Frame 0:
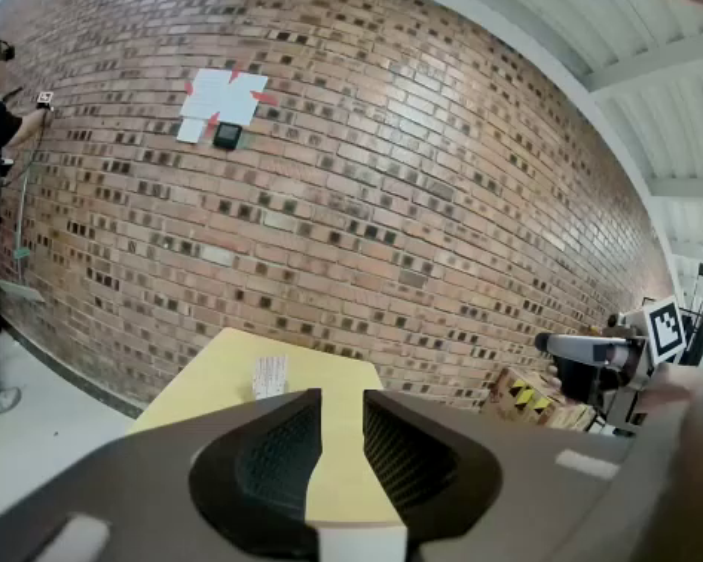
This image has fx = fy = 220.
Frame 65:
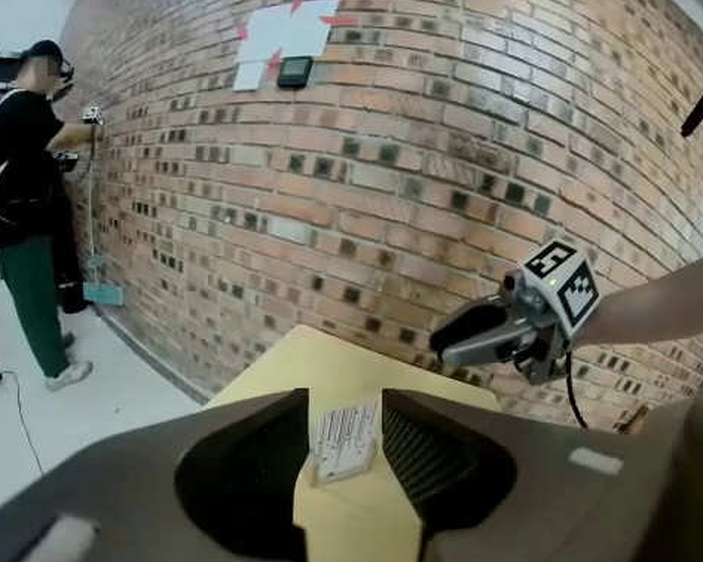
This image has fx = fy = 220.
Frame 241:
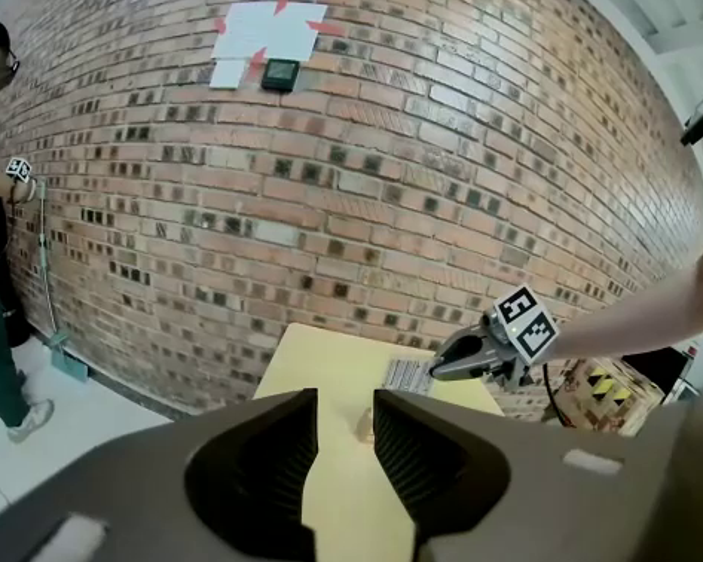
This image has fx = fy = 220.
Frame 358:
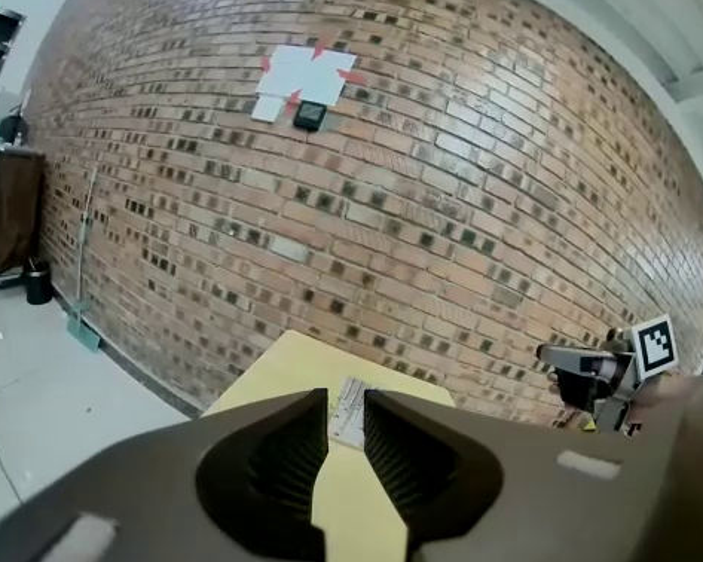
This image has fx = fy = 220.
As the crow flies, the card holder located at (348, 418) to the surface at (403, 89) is 89.5cm.
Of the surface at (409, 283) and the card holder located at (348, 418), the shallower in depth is the card holder located at (348, 418).
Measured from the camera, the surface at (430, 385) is 72.7cm away.
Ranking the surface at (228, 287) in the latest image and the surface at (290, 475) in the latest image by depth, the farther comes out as the surface at (228, 287) in the latest image.
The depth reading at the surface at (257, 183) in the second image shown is 56.9cm.
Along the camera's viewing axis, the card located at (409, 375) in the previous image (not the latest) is 32.6cm out.
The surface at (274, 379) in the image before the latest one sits 43.0cm from the camera.
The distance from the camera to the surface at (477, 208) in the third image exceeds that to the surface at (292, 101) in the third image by 11.2cm.
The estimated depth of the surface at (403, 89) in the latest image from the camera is 57.3cm.
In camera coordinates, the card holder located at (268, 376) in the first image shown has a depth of 47.7cm.
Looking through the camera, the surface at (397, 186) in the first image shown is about 78.5cm away.
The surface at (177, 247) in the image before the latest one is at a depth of 58.1cm.
